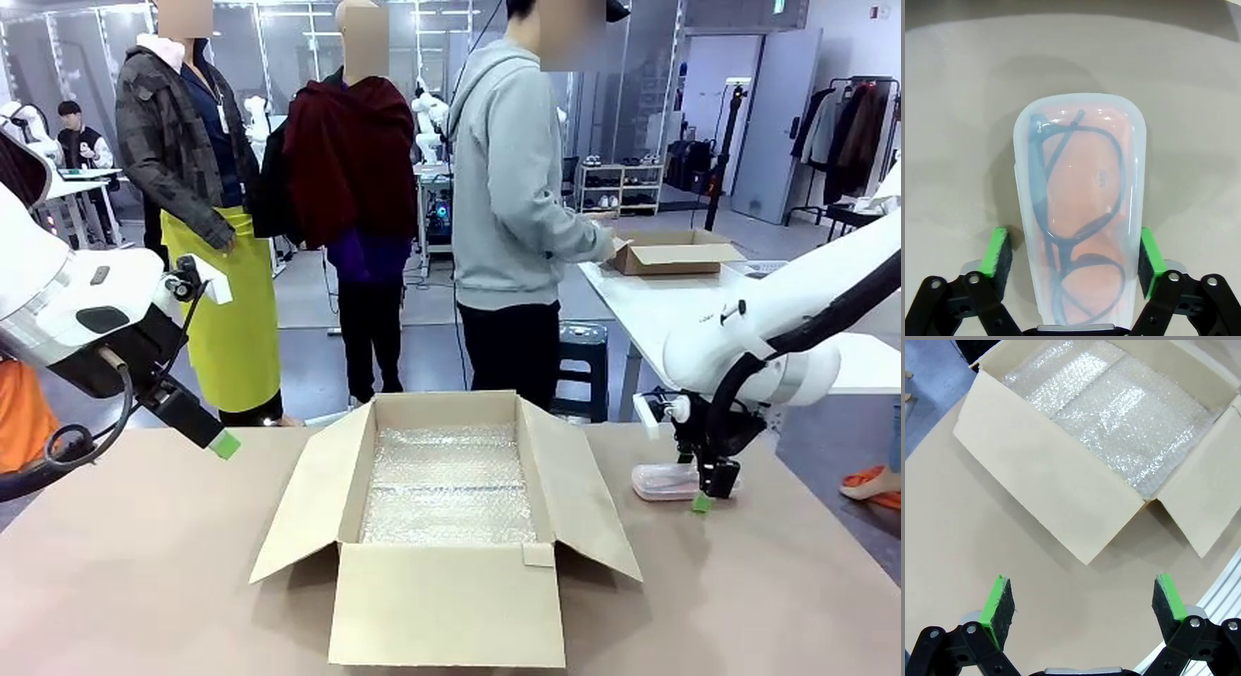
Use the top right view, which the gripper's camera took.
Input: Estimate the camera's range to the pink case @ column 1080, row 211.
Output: 4.7 in
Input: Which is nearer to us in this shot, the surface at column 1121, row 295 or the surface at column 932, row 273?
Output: the surface at column 1121, row 295
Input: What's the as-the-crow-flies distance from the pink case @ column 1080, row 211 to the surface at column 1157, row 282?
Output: 1.9 in
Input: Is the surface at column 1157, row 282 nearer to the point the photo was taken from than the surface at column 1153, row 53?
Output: yes
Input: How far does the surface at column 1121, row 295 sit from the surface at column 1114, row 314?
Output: 0.6 in
